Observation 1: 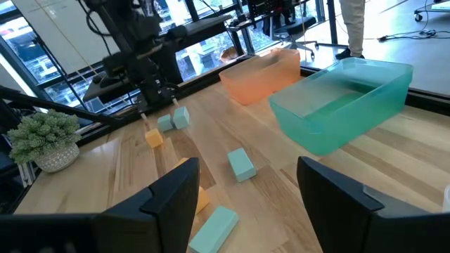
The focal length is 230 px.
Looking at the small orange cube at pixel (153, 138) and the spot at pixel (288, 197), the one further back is the small orange cube at pixel (153, 138).
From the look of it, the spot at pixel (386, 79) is 37.1 centimeters from the camera.
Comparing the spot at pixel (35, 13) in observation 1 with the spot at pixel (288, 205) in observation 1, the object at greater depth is the spot at pixel (35, 13) in observation 1.
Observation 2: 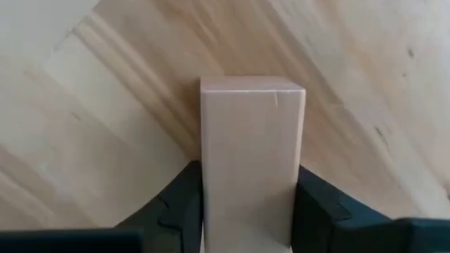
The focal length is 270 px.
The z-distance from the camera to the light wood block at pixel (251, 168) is 8.4 centimeters.
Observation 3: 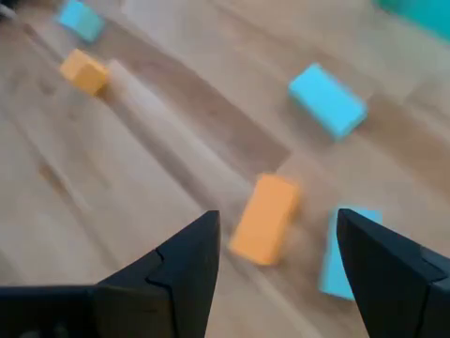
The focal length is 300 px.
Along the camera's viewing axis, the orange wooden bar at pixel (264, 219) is 21.6 centimeters out.
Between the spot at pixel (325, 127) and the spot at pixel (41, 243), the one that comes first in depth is the spot at pixel (325, 127).
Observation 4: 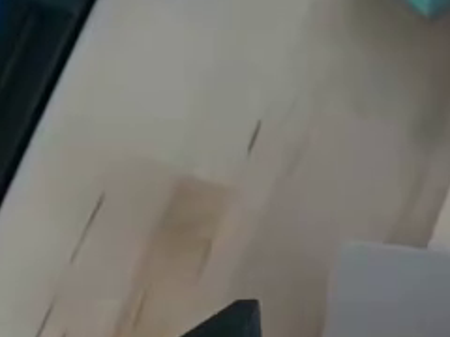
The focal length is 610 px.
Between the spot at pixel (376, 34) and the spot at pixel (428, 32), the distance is 1.2 centimeters.
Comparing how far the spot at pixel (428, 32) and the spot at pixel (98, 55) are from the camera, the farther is the spot at pixel (98, 55).
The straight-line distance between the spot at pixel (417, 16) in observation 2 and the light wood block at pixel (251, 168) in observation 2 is 9.3 centimeters.
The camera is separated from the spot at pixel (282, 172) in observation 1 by 33.3 centimeters.
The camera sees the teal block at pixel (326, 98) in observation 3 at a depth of 23.6 centimeters.
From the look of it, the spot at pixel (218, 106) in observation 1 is 60.2 centimeters from the camera.
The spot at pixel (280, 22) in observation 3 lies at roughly 28.6 centimeters from the camera.
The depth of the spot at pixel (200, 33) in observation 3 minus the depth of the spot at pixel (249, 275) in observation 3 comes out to 7.8 centimeters.
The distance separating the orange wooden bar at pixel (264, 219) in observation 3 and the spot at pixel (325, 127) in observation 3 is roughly 9.3 centimeters.
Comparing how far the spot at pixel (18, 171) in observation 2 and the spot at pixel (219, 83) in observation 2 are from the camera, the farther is the spot at pixel (18, 171) in observation 2.
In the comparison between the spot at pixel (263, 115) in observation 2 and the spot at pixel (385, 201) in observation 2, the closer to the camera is the spot at pixel (263, 115) in observation 2.
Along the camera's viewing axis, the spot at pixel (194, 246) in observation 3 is 7.8 centimeters out.
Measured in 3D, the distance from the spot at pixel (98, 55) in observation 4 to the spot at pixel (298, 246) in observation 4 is 6.7 centimeters.
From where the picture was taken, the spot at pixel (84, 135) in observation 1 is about 70.8 centimeters away.
